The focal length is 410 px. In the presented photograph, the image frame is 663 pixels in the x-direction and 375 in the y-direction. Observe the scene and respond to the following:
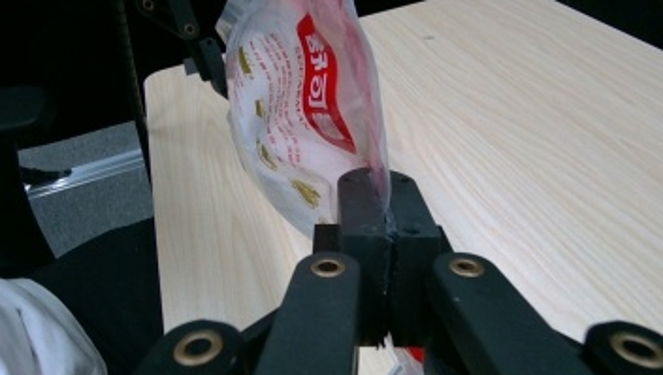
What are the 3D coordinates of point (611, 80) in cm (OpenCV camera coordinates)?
(31.1, -11.9, 44.5)

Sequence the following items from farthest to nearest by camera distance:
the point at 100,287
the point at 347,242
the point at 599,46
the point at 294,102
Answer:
the point at 599,46, the point at 100,287, the point at 294,102, the point at 347,242

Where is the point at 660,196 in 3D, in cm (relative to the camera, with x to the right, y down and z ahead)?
(27.0, 0.8, 33.0)

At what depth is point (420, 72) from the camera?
0.493m

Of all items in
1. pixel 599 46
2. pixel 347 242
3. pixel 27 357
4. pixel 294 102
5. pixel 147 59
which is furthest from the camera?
pixel 147 59

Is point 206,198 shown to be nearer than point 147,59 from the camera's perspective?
Yes

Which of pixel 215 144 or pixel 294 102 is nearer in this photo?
pixel 294 102

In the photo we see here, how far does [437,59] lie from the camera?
512 mm

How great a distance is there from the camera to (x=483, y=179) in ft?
1.192

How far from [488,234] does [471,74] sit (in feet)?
0.774

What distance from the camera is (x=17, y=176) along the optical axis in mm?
451

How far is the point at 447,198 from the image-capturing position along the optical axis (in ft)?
1.158

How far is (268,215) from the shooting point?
360 mm

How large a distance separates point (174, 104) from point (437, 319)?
0.490 m

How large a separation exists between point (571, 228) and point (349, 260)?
0.308 metres

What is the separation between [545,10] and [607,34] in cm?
9.7

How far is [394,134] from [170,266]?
0.799ft

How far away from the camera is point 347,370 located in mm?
52

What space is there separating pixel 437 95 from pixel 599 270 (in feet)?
0.800

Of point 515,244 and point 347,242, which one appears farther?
point 515,244

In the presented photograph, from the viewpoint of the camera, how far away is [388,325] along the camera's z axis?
85 mm

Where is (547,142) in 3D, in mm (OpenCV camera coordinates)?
(208, -44, 389)

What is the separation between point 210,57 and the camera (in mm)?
227
